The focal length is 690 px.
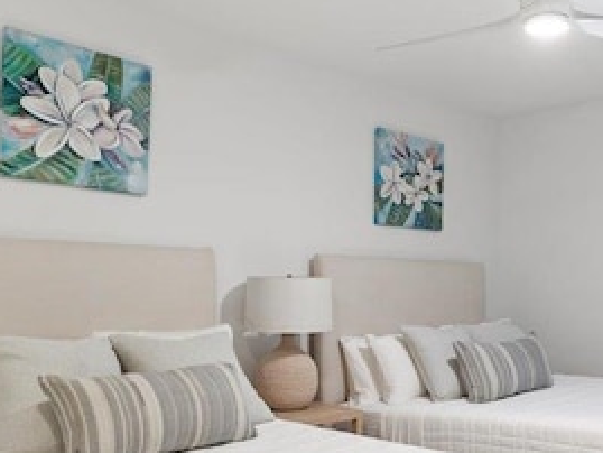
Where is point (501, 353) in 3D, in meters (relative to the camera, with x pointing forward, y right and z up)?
(3.53, 1.07, -0.68)

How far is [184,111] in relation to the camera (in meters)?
3.70

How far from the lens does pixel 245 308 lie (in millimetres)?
3722

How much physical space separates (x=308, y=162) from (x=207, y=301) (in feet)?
3.55

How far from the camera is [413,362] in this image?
3761 millimetres

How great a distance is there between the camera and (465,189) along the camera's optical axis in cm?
502

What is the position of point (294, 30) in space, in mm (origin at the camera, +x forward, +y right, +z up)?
(3733, -3, 995)

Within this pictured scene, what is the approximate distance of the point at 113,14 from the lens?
11.5 ft

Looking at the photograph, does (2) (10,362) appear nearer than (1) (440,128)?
Yes

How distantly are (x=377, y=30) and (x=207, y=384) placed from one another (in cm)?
205

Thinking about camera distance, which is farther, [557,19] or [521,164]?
[521,164]

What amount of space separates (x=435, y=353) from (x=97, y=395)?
1878mm

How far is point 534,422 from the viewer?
111 inches

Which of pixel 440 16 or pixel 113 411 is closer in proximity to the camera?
pixel 113 411

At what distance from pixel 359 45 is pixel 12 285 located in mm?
2090

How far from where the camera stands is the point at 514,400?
11.0ft

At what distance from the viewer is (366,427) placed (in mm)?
3563

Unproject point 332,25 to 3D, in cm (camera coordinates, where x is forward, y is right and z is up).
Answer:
(363, 19, 100)

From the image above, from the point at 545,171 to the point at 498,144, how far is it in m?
0.51

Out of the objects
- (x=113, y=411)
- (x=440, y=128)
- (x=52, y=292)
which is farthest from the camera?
(x=440, y=128)

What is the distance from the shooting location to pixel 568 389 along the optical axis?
3.60 meters

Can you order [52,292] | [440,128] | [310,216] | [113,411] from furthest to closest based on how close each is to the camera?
[440,128]
[310,216]
[52,292]
[113,411]

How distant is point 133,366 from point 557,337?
3.17m
